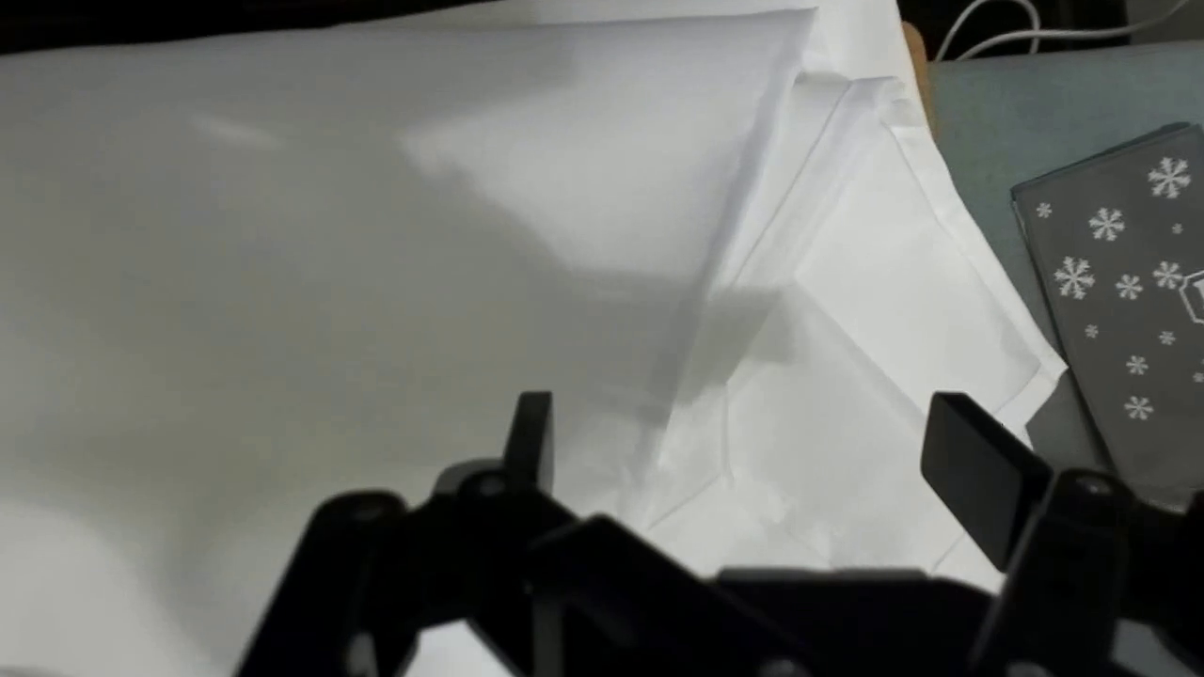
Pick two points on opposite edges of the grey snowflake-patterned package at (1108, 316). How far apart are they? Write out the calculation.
True size ~ 25.0 cm
Endpoints: (1108, 151), (1108, 449)
Apparent size = 449 - 151 = 298 px
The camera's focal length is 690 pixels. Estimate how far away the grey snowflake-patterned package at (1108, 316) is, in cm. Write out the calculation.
Distance from the camera = focal length * true size / apparent size = 690 * 25.0 / 298 = 57.9 cm
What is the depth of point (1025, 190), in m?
0.579
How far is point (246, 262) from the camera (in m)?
0.206
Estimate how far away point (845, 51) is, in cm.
23.3
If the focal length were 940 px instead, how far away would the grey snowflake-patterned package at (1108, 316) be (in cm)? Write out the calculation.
Distance from the camera = focal length * true size / apparent size = 940 * 25.0 / 298 = 78.9 cm
